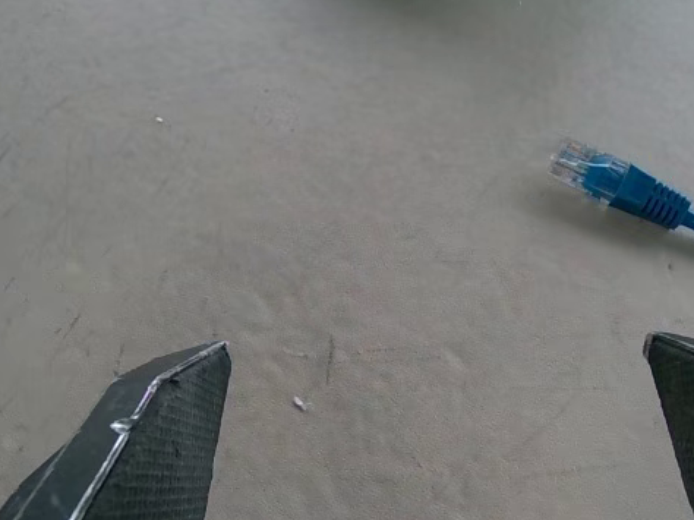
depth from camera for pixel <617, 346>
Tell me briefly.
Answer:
From the lens, pixel <617, 346> is about 14.9 centimeters away.
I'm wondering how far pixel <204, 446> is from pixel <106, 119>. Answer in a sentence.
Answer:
A straight line from pixel <106, 119> to pixel <204, 446> would be 14.2 centimeters long.
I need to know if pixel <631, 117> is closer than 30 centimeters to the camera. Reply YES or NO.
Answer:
YES
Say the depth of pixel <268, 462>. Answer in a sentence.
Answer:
The estimated depth of pixel <268, 462> from the camera is 13.7 centimeters.
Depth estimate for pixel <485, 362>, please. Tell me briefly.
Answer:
Judging by eye, pixel <485, 362> is 14.8 centimeters from the camera.
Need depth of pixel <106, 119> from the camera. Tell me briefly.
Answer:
Along the camera's viewing axis, pixel <106, 119> is 19.5 centimeters out.
